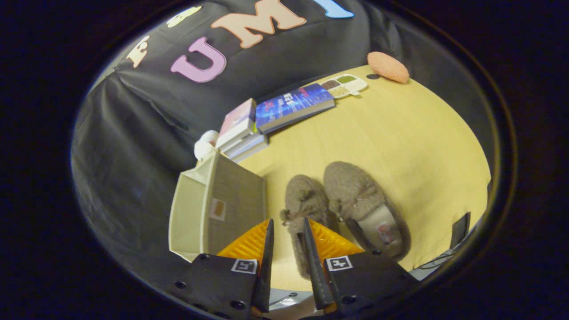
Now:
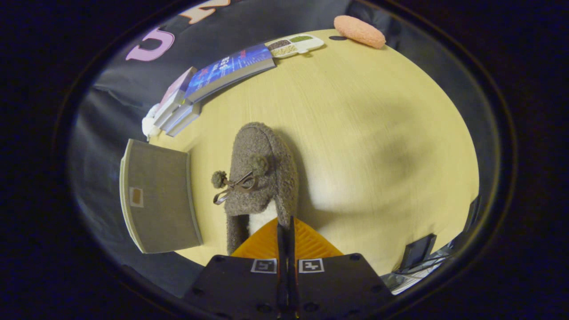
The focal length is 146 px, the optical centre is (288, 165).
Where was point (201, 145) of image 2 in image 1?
[278, 171]
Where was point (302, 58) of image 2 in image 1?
[355, 99]
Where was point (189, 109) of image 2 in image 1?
[259, 138]
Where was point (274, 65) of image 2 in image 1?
[334, 104]
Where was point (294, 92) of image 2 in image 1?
[359, 128]
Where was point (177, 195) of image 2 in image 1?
[254, 213]
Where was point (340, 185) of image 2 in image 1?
[406, 190]
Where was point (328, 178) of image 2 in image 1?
[397, 186]
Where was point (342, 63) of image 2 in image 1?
[385, 102]
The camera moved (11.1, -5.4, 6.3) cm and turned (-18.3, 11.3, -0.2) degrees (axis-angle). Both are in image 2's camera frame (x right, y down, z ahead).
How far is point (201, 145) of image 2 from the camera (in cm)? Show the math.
In image 1: (278, 171)
Lens distortion: too large to triangulate
Depth by eye ≈ 32.4 cm
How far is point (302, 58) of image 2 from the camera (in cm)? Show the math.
In image 1: (355, 99)
Lens distortion: too large to triangulate
Depth by eye ≈ 26.6 cm
